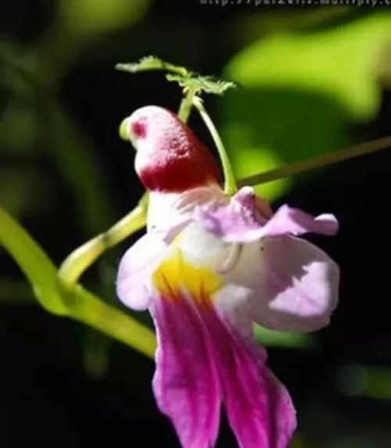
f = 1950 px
> Camera distance of the thin stalk at [116, 230]?
The thin stalk at [116, 230] sits about 27.3 centimetres away.
> Distance, the flower stem at [220, 148] to the thin stalk at [116, 230]?
That's roughly 1.8 centimetres.
> Depth of the pink petal at [249, 383] from the viewer?
About 26.5 centimetres from the camera.
> the camera and the flower stem at [220, 148] less than 40 centimetres apart?
yes
> What's the camera depth reading for the leaf at [180, 75]?
Somewhere near 27.1 centimetres.
> Depth of pixel [166, 254] from the viewer?
The depth is 26.3 centimetres.
> How far from the camera would you say pixel [357, 80] is?
Roughly 27.4 centimetres.
